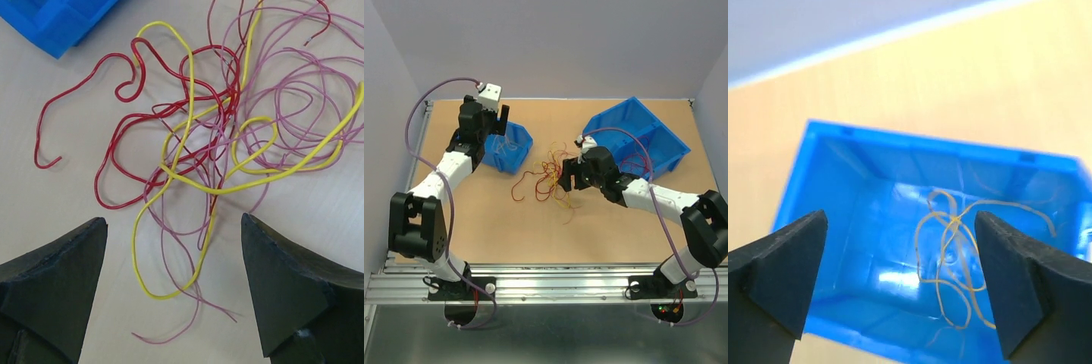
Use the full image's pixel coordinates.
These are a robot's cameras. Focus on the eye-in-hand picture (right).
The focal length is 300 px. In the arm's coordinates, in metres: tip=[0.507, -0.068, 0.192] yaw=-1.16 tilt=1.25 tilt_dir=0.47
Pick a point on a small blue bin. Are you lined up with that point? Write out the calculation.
Small blue bin: at (841, 195)
Spot straight below the gripper: (938, 256)
Error right in the image ~ -0.084 m
Error up in the image ~ 0.054 m
Image right, in the arm's axes = (cos(yaw), sin(yaw)) = (cos(-1.16), sin(-1.16)) = (0.399, -0.917)
Image up, in the arm's axes = (-sin(yaw), cos(yaw)) = (0.917, 0.399)
Move = error right * image right + error up * image up = -0.084 * (0.399, -0.917) + 0.054 * (0.917, 0.399) = (0.016, 0.099) m
Goal = tip + move = (0.507, -0.068) + (0.016, 0.099) = (0.523, 0.031) m
Distance to move = sqrt(0.016**2 + 0.099**2) = 0.100 m
Lined up (within 0.02 m)? 0.100 >= 0.02, so no
